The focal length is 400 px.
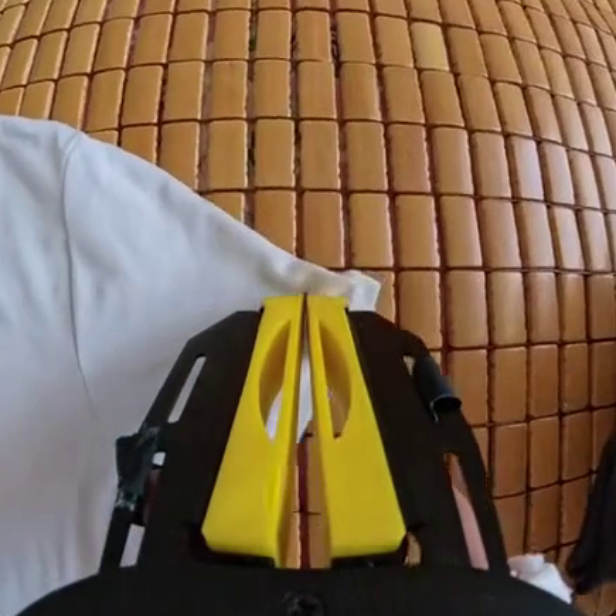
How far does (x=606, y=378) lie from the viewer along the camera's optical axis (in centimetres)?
17.8

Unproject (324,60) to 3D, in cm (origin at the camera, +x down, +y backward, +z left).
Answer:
(-12.7, -18.0, -0.9)

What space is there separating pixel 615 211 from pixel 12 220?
0.33m

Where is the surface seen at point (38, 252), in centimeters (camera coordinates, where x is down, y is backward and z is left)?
(-2.6, -16.2, 12.8)

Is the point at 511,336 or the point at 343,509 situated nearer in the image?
the point at 343,509

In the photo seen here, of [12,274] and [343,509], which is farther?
[12,274]

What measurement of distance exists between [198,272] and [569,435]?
19.9cm

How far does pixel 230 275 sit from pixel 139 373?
0.194 feet

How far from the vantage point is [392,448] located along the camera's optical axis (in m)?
0.07

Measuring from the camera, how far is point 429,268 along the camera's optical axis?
0.572 ft

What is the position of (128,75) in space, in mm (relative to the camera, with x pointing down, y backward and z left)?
(-120, -174, 94)

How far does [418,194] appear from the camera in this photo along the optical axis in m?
0.18

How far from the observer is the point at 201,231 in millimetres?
169

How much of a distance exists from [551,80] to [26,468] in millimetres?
357

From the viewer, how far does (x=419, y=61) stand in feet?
0.60

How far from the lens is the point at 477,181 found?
179mm

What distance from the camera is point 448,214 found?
176 millimetres

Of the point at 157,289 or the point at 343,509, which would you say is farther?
the point at 157,289

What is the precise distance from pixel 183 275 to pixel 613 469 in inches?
9.26

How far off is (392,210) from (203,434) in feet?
0.45

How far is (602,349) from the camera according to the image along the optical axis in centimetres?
17.8
